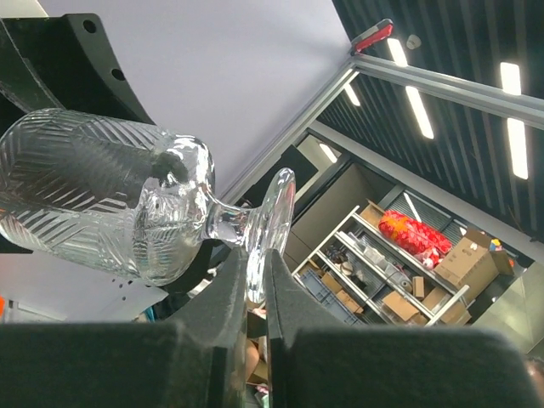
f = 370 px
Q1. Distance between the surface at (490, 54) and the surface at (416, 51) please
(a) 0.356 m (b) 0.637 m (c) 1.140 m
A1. b

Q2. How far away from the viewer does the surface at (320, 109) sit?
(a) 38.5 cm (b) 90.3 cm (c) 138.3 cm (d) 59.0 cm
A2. b

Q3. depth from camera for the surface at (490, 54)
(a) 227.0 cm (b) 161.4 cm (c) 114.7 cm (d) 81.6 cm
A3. a

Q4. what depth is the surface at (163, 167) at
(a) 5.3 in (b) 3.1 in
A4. a

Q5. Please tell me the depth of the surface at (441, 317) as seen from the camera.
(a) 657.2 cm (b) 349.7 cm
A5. b

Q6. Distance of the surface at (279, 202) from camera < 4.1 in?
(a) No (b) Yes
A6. a

